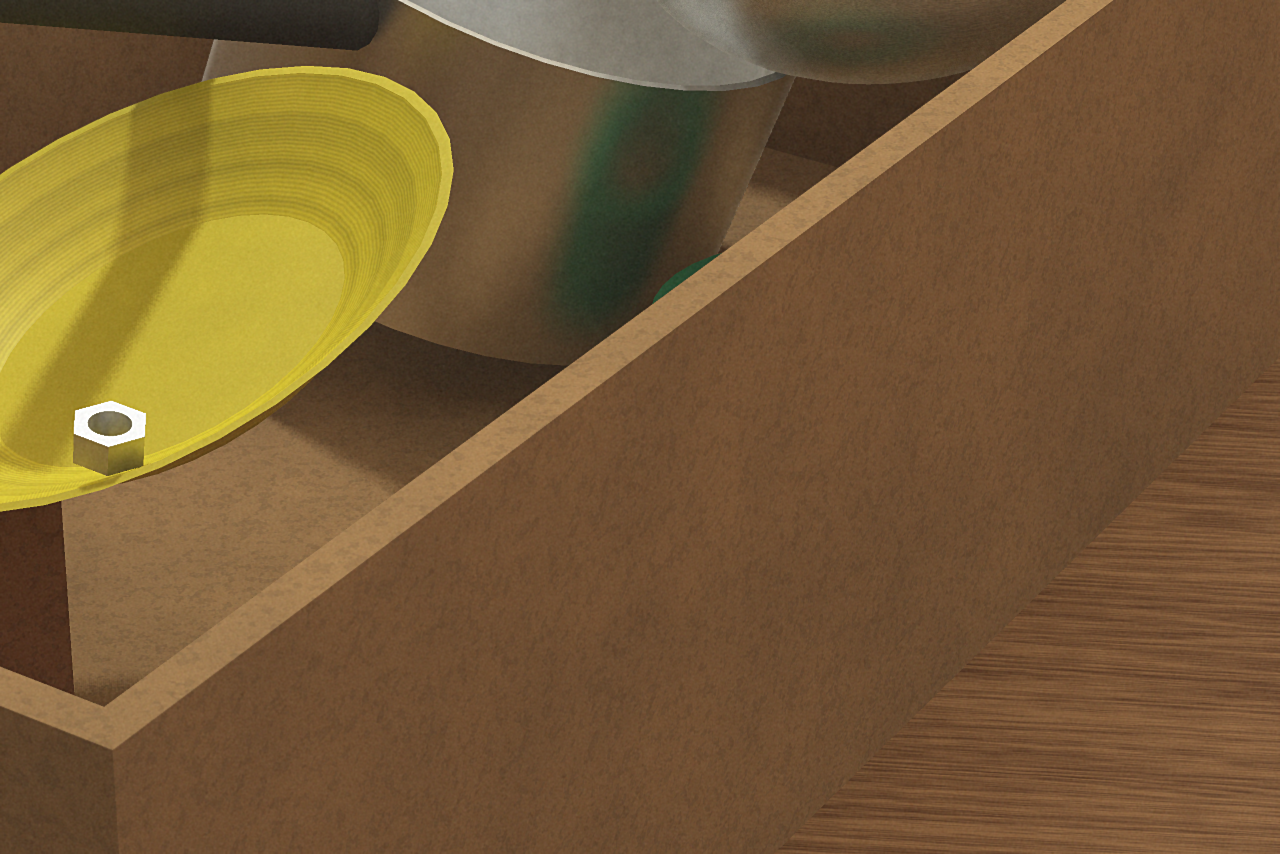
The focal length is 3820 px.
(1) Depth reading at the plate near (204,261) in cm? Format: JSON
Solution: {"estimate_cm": 96.5}
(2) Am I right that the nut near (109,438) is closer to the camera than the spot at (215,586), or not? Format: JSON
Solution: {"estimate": true}
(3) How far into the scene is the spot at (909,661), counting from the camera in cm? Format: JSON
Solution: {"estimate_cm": 98.1}
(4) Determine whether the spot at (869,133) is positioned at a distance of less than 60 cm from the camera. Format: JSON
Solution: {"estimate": false}
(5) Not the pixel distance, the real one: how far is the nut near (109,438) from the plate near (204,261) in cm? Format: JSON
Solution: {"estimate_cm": 10.6}
